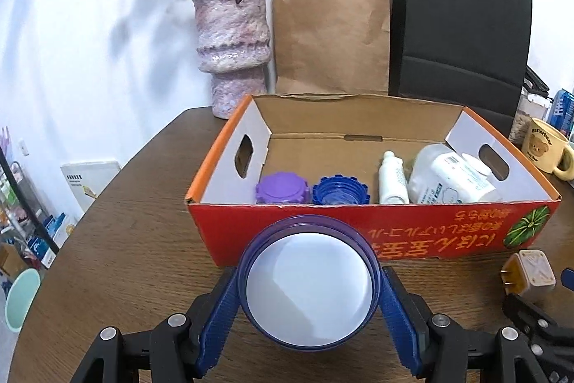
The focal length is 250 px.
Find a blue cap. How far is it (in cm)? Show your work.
Location: (334, 190)
Endpoints: (313, 189), (367, 189)
Size in the image = 367 - 313 = 54 px
Real size: about 5.2 cm
Depth = focal length * real size / size in the image = 250 * 5.2 / 54 = 24.1 cm
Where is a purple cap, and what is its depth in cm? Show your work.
Location: (283, 186)
Endpoints: (255, 187), (308, 187)
Size in the image = 308 - 255 = 53 px
Real size: about 5.1 cm
Depth = focal length * real size / size in the image = 250 * 5.1 / 53 = 24.1 cm
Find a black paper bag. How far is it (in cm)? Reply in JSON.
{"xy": [459, 24], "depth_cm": 27.3}
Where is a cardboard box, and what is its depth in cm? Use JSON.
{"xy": [318, 136], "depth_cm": 35.7}
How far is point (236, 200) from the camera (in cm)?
21.1
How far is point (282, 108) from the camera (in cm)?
33.1
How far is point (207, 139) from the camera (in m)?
0.37
